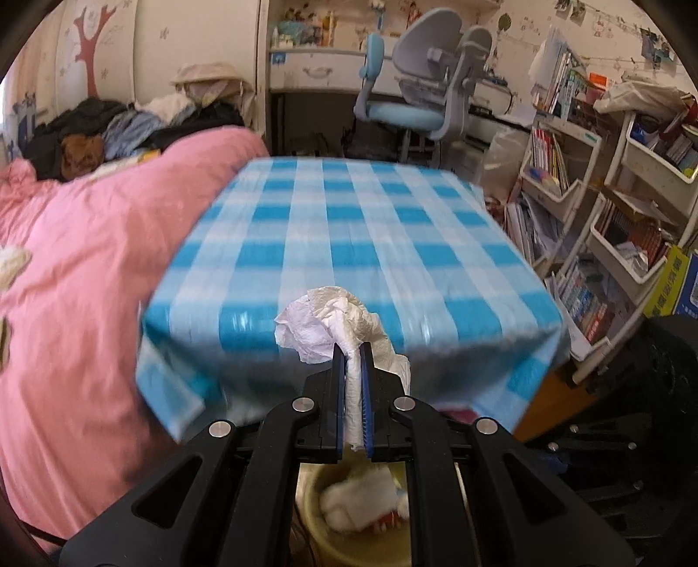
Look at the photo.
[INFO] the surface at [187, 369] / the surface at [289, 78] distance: 46.2 inches
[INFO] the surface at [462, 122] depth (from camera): 28.2 inches
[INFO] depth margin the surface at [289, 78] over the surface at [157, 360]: 27.2 inches
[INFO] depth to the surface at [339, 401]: 3.2 inches
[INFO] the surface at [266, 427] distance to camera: 2.6 inches
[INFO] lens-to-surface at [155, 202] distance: 12.9 inches
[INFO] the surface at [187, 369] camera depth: 10.0 inches
